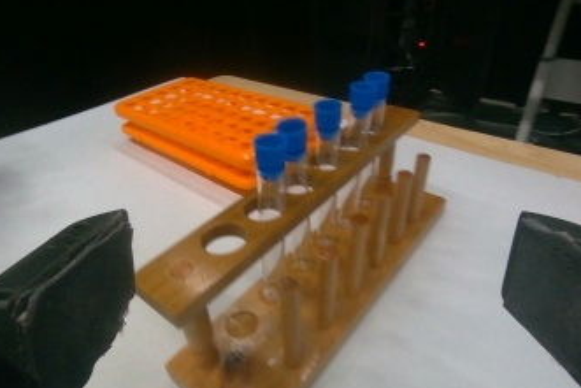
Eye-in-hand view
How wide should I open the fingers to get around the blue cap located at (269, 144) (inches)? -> Around 0.5 in across.
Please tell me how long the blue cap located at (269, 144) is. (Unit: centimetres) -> Best guess, 2.1 cm.
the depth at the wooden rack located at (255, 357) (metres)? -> The depth is 0.211 m.
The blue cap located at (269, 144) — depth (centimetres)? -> 18.6 cm or so.
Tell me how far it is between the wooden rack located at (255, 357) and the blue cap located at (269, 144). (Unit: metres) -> The distance is about 0.117 m.
